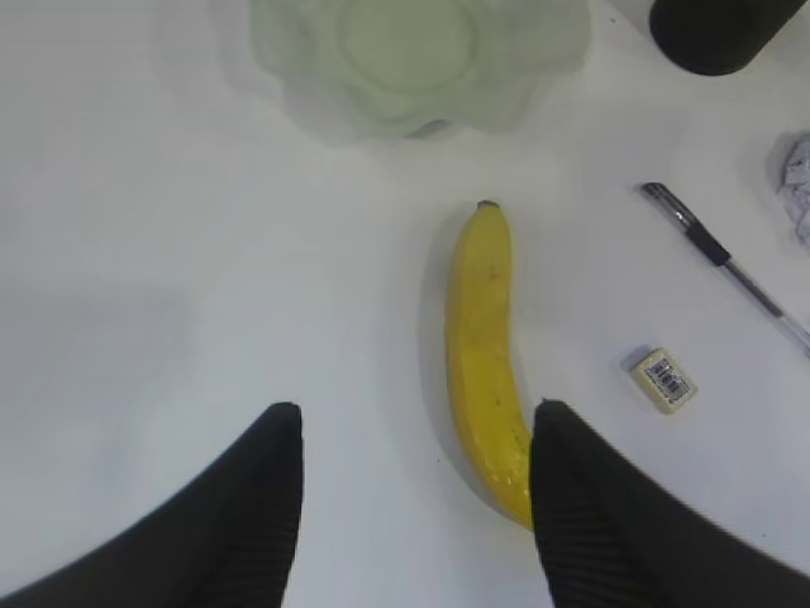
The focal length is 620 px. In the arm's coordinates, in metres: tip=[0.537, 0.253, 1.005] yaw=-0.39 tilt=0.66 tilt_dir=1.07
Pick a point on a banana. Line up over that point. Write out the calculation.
Banana: pixel (487, 414)
Spot straight below the gripper: (375, 460)
Gap right in the picture ≈ 0.056 m
Gap up in the picture ≈ 0.022 m
Picture right, in the arm's axes = (cos(yaw), sin(yaw)) = (cos(-0.39), sin(-0.39)) = (0.925, -0.380)
Picture up, in the arm's axes = (-sin(yaw), cos(yaw)) = (0.380, 0.925)
Move = gap right · picture right + gap up · picture up = 0.056 · (0.925, -0.380) + 0.022 · (0.380, 0.925) = (0.060, -0.001) m
Target = tip + move = (0.537, 0.253) + (0.060, -0.001) = (0.597, 0.252) m
Length of the move = √(0.060² + (-0.001)²) = 0.060 m
Lined up before the move (within 0.02 m)? 0.060 ≥ 0.02, so no
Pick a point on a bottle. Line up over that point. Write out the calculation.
Bottle: pixel (710, 37)
Spot straight below the gripper: (375, 460)
Gap right in the picture ≈ 0.209 m
Gap up in the picture ≈ 0.264 m
Picture right, in the arm's axes = (cos(yaw), sin(yaw)) = (cos(-0.39), sin(-0.39)) = (0.925, -0.380)
Picture up, in the arm's axes = (-sin(yaw), cos(yaw)) = (0.380, 0.925)
Move = gap right · picture right + gap up · picture up = 0.209 · (0.925, -0.380) + 0.264 · (0.380, 0.925) = (0.294, 0.165) m
Target = tip + move = (0.537, 0.253) + (0.294, 0.165) = (0.831, 0.418) m
Length of the move = √(0.294² + 0.165²) = 0.337 m
Lined up before the move (within 0.02 m)? 0.337 ≥ 0.02, so no
